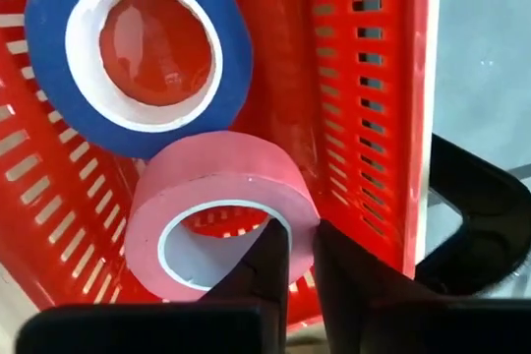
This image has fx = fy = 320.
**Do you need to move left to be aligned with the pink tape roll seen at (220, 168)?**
yes

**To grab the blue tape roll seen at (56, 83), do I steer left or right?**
left

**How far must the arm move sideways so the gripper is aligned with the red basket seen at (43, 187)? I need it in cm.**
7.5 to the left

